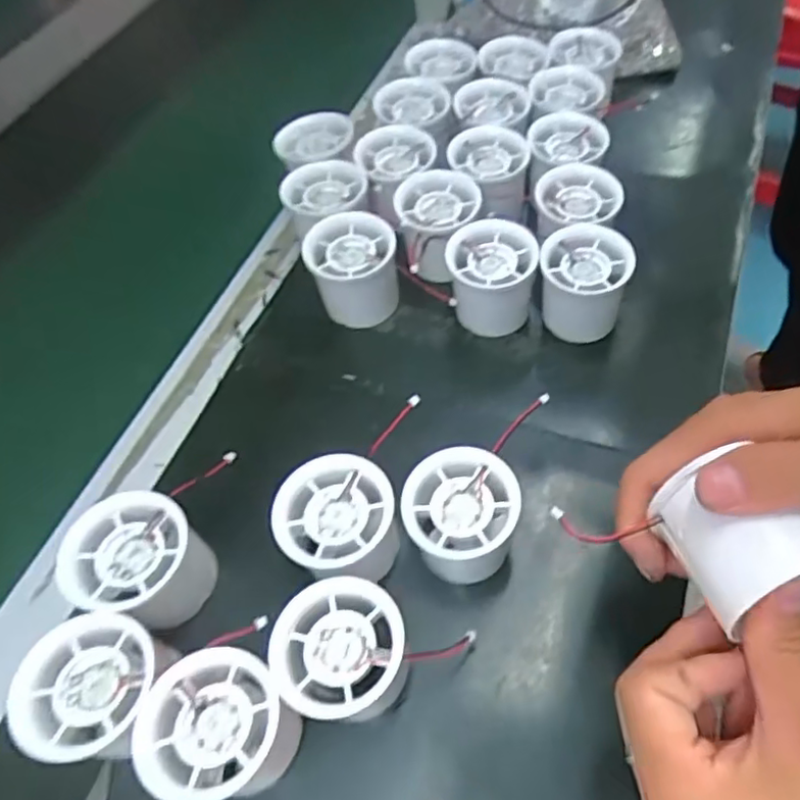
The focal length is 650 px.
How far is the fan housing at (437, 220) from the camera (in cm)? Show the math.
Edges: (438, 169), (438, 283)
Actual span ≈ 7.8 cm
Apparent span = 283 - 169 = 114 px
Depth = focal length · actual span / apparent span = 650 · 7.8 / 114 = 44.5 cm
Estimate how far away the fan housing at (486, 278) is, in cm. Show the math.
Edges: (491, 218), (491, 338)
Actual span ≈ 7.8 cm
Apparent span = 338 - 218 = 120 px
Depth = focal length · actual span / apparent span = 650 · 7.8 / 120 = 42.2 cm
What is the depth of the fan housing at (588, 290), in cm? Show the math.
Edges: (585, 223), (585, 344)
Actual span ≈ 7.8 cm
Apparent span = 344 - 223 = 121 px
Depth = focal length · actual span / apparent span = 650 · 7.8 / 121 = 41.9 cm
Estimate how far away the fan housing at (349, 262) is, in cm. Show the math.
Edges: (352, 210), (351, 329)
Actual span ≈ 7.8 cm
Apparent span = √((352 - 351)² + (329 - 210)²) = 119 px
Depth = focal length · actual span / apparent span = 650 · 7.8 / 119 = 42.6 cm
